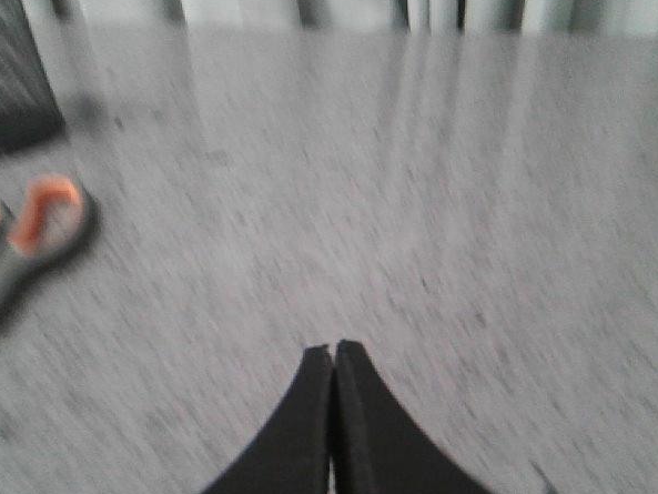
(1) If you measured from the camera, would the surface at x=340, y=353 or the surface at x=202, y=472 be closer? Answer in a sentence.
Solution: It looks like the surface at x=340, y=353 is nearer.
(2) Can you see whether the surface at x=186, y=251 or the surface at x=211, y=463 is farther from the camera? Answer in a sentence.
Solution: The surface at x=186, y=251 is farther.
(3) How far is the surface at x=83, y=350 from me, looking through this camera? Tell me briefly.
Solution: 202 millimeters, roughly.
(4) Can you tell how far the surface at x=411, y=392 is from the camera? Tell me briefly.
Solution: Maybe 181 millimeters.
